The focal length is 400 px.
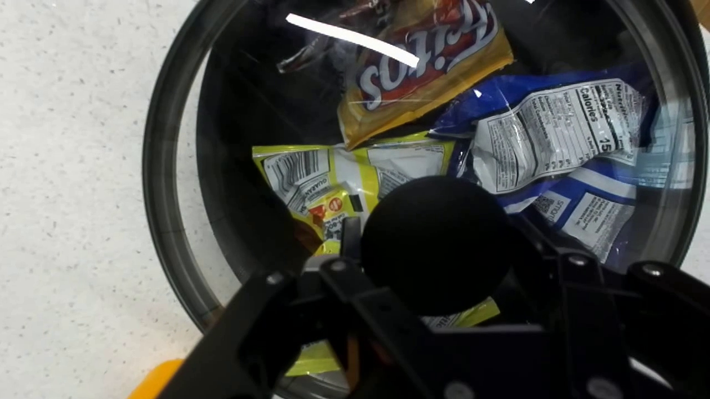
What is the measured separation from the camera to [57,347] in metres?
0.30

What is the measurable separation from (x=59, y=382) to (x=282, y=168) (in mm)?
249

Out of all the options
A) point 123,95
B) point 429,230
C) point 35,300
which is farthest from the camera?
point 35,300

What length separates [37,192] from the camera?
27.2 centimetres

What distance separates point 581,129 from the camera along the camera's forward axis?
0.23 metres

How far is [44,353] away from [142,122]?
0.638ft

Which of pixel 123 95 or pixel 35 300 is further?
pixel 35 300

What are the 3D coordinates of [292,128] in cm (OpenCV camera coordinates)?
(-4.4, -4.4, 26.6)

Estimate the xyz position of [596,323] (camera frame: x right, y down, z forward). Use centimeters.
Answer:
(5.0, 2.7, 8.4)

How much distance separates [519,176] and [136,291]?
27.4cm

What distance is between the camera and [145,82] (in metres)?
0.26

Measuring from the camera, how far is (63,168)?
0.883 feet

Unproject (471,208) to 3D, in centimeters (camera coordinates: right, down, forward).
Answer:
(4.2, 0.5, 15.0)

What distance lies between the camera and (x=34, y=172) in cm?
26.9

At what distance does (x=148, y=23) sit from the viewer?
0.25 metres

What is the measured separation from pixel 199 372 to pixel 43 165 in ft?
0.86

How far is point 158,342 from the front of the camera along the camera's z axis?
12.04 inches

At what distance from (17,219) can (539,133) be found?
0.34m

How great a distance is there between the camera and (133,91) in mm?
259

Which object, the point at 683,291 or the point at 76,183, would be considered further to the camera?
the point at 76,183

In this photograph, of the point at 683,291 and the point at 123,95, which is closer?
the point at 683,291

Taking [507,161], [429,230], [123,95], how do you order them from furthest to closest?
1. [123,95]
2. [507,161]
3. [429,230]

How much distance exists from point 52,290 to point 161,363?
93 mm
